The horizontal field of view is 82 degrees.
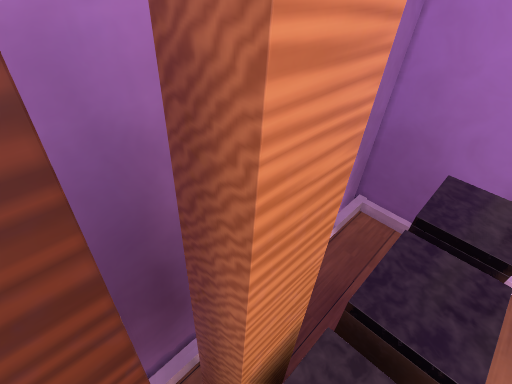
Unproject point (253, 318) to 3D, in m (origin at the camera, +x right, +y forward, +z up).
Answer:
(-0.005, 0.529, -0.229)

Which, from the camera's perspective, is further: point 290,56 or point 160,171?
point 160,171

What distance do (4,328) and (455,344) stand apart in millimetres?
994

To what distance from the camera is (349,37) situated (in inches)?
12.33

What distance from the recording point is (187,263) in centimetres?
59.8

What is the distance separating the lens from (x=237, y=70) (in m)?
0.269

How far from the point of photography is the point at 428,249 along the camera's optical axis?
1067mm

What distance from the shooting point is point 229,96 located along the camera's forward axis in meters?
0.291

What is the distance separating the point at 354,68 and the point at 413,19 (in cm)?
236.0

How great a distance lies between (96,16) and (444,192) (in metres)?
1.474

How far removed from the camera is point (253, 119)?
0.281m

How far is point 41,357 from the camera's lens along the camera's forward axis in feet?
0.706

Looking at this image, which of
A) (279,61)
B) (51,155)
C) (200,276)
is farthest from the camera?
(51,155)

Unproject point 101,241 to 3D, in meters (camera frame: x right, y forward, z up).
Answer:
(-0.564, 1.068, -0.181)

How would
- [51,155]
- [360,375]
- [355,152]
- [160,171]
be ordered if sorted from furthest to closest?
1. [160,171]
2. [51,155]
3. [360,375]
4. [355,152]

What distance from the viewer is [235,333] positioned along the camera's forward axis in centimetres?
57.5

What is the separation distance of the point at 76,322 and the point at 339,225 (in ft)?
9.289

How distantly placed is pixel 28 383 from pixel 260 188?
25.3 centimetres

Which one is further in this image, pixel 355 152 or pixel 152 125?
pixel 152 125

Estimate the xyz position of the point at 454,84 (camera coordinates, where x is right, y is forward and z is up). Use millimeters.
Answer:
(1509, 2224, 817)

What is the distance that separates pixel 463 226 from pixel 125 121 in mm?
1318

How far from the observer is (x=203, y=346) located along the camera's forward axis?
2.624 ft

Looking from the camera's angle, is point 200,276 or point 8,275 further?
point 200,276
